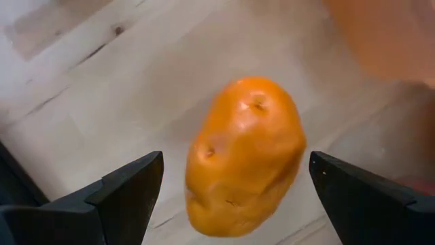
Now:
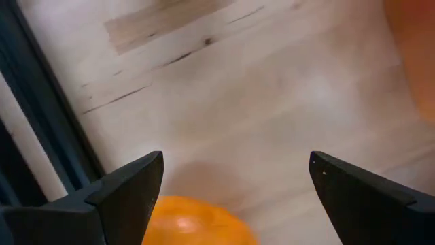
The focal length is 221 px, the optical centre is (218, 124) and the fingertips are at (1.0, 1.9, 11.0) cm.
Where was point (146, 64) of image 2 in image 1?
[60, 65]
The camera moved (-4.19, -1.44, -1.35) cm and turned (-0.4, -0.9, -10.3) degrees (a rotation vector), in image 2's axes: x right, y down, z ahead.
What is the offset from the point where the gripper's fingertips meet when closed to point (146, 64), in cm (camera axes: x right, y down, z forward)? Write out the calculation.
Same point in image 1: (60, 65)
Lens distortion: small
Without the rotation = (60, 65) rotated by (0.4, 0.9, 10.3) degrees = (78, 37)
Parallax in x = 78 − 146 = -68 px
Pixels from centre = 78 − 218 = -140 px
Depth = (focal length × move right − pixels from centre × move ahead) ÷ parallax = (221 × (-4.19) − (-140) × (-1.35)) ÷ (-68) = (-925.99 − 189) ÷ (-68) = -1114.99 ÷ (-68) = 16.4 cm
Right of the camera = (x − centre x) × depth ÷ focal length = (146 − 218) × 16.4 ÷ 221 = -5.3 cm
Down from the camera = (y − centre y) × depth ÷ focal length = (64 − 124) × 16.4 ÷ 221 = -4.5 cm
Offset = (right, down, depth) − fingertips = (-5.3, -4.5, 16.4) − (1.0, 1.9, 11.0) = (-6.3, -6.4, 5.4) cm
Would closing now pinch that exact spot? no
